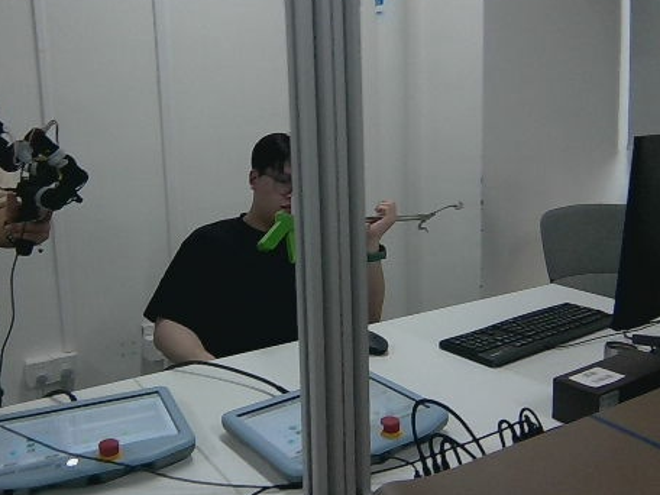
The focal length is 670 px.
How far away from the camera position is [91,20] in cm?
229.2

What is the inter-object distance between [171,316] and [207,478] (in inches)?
33.28

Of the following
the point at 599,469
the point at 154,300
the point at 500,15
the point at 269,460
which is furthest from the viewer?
the point at 500,15

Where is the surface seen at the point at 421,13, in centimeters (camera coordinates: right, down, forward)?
(36.5, -92.9, 265.0)

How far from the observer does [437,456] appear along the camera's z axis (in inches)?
36.68

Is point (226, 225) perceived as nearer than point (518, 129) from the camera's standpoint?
Yes

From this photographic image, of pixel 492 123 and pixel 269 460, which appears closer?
pixel 269 460

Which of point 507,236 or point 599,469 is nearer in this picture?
point 599,469

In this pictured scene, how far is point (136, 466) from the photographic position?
92.9cm

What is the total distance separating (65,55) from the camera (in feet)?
7.417

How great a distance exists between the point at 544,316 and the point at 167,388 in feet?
2.891

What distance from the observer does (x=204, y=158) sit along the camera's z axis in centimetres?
258.8

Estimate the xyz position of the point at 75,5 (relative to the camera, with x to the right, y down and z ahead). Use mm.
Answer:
(-885, -845, 2257)

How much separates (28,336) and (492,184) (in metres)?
1.778

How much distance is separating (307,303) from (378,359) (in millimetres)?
787

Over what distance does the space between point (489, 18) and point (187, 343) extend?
1639 mm

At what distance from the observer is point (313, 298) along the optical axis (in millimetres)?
598

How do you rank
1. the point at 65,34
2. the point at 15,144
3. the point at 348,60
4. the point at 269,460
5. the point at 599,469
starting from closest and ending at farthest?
the point at 348,60, the point at 599,469, the point at 269,460, the point at 15,144, the point at 65,34

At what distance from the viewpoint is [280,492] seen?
0.902 metres

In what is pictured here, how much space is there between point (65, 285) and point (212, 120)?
2.712 feet

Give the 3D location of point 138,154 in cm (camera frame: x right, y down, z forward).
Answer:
(-71.2, -34.6, 244.7)

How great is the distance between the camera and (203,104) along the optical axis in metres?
2.556

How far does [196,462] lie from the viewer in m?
0.977
